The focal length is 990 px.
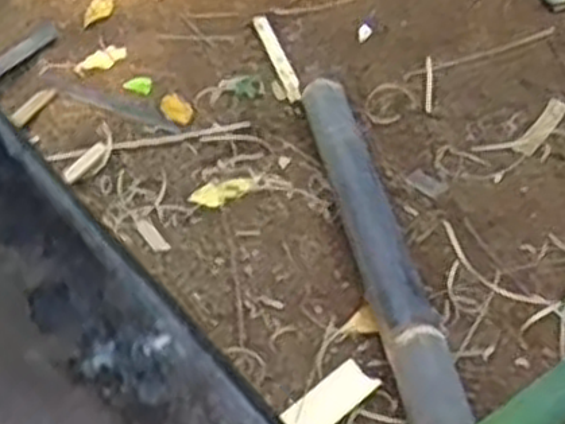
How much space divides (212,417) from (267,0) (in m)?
1.65

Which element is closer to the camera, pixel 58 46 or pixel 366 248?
pixel 366 248

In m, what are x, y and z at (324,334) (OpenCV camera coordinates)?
(0.046, 0.135, 1.105)

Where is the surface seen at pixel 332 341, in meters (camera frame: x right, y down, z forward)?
(0.055, 0.143, 1.104)

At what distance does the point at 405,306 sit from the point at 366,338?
0.07m

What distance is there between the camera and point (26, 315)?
5.53 inches

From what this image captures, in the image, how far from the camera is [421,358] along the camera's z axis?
1.01 meters

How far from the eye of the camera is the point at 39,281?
0.449 ft

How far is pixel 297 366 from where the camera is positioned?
1.09 metres

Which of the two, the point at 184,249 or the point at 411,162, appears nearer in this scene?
the point at 184,249

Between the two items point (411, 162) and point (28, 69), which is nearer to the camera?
point (411, 162)

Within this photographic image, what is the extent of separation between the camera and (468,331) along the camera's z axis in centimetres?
110.9

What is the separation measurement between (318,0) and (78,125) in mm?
544

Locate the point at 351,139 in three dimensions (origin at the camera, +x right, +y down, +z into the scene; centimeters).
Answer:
(9.0, -9.5, 130.1)

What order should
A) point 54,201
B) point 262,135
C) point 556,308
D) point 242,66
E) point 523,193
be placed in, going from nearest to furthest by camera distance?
point 54,201 < point 556,308 < point 523,193 < point 262,135 < point 242,66

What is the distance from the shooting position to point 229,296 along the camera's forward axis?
1159mm

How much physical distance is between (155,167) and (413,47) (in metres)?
0.50

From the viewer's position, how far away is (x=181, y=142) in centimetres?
138.7

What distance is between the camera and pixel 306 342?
3.631ft

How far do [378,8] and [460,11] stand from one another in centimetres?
13.5

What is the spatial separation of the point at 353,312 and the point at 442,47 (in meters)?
0.60

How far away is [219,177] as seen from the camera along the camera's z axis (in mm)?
1324

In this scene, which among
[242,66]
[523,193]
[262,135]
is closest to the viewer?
[523,193]
